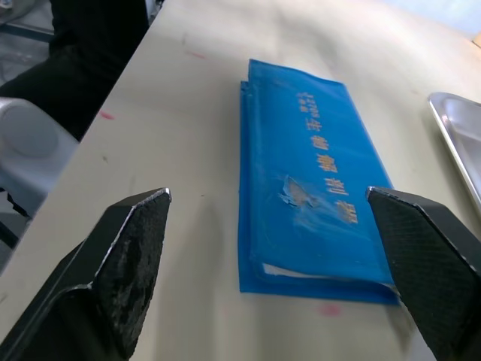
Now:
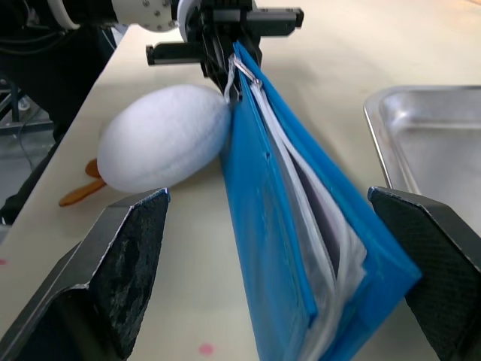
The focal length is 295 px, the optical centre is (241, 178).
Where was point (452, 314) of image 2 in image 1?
on the gripper
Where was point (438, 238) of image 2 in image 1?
on the gripper
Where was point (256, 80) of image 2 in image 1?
moved
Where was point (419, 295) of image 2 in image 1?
on the gripper
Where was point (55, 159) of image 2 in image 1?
[139, 47]
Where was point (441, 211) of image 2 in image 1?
on the gripper
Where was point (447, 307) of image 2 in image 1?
on the gripper
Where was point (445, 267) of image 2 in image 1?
on the gripper
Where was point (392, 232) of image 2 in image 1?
on the gripper
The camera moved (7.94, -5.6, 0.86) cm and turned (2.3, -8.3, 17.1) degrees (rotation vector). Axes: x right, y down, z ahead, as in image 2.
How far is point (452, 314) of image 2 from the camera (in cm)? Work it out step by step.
Same point in image 1: it moves with the camera, so can't triangulate
Estimated depth ≈ 6.3 cm
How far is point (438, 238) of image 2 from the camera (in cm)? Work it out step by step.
Same point in image 1: it moves with the camera, so can't triangulate
Estimated depth ≈ 6.7 cm
